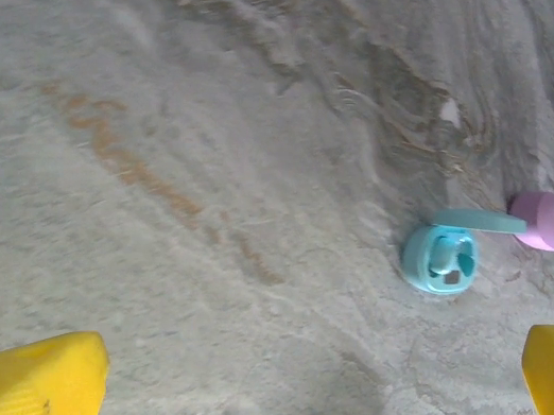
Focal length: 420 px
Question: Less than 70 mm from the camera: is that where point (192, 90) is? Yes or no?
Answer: No.

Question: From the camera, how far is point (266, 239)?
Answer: 196 mm.

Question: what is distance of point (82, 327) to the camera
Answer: 156 mm.

